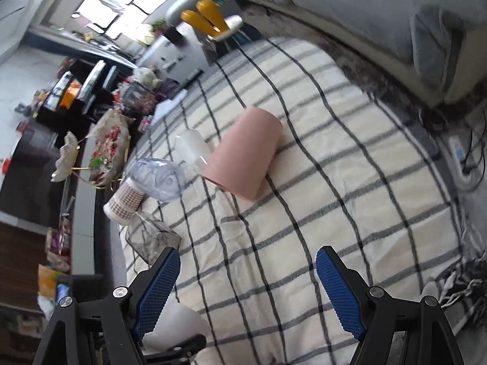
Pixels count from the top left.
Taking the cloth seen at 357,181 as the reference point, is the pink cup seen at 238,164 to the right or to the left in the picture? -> left
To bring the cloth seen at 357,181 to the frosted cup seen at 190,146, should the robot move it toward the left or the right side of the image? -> left
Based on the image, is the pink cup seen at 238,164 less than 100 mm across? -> yes
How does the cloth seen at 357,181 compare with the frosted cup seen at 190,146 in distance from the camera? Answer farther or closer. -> closer
